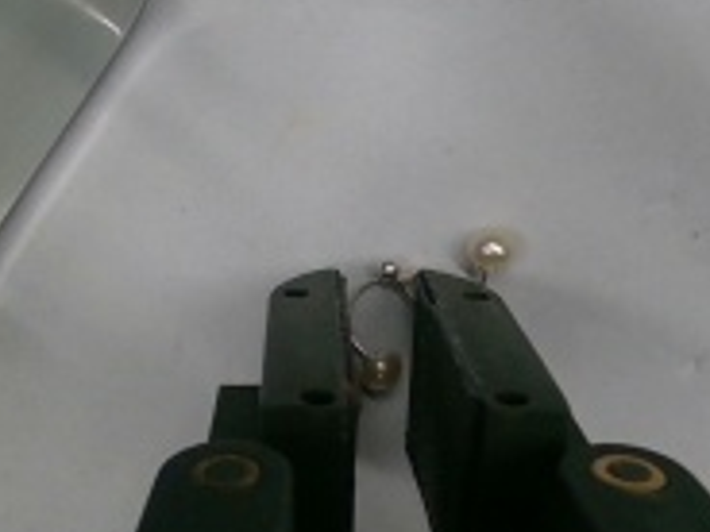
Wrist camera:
Depth check: which is nearer the camera, pixel 553,32 or pixel 314,318?
Answer: Pixel 314,318
What is the distance between the camera and the small earring at 491,252 (inches)?
Answer: About 4.2 inches
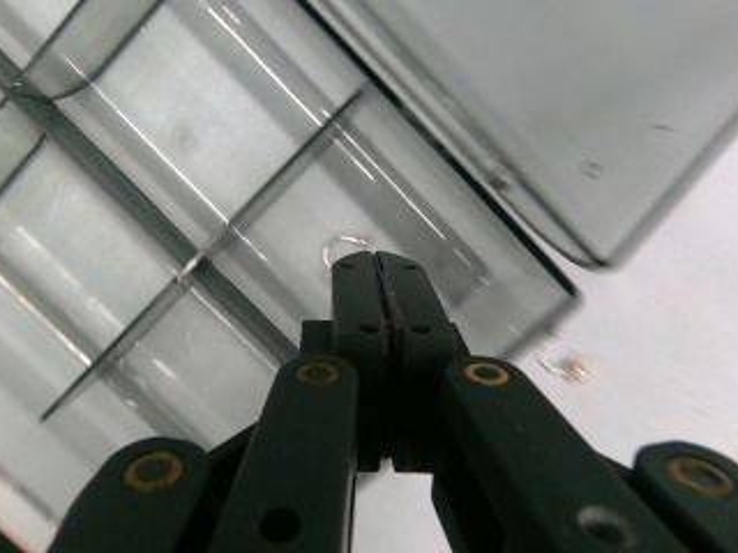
What is the distance between the camera and the box wall at 487,247 (inches)?
Answer: About 5.6 inches
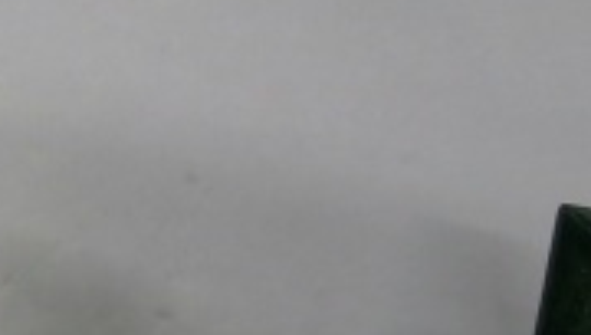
What is the distance between the camera and pixel 451,96 (inches)?
Answer: About 6.0 inches
